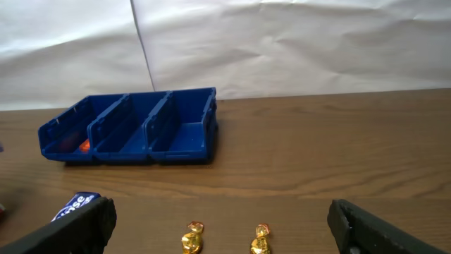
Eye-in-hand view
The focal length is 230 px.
Input: tool tip to the gold candy at [192, 239], in tool frame
Output: 3.9cm left, 16.1cm down and 9.7cm forward
Input: Figure out whether the blue tray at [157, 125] lies left or right of the hand.
Output: left
Input: From the fingertips, how far forward (along the gripper axis) is the blue tray?
Output: 28.1cm
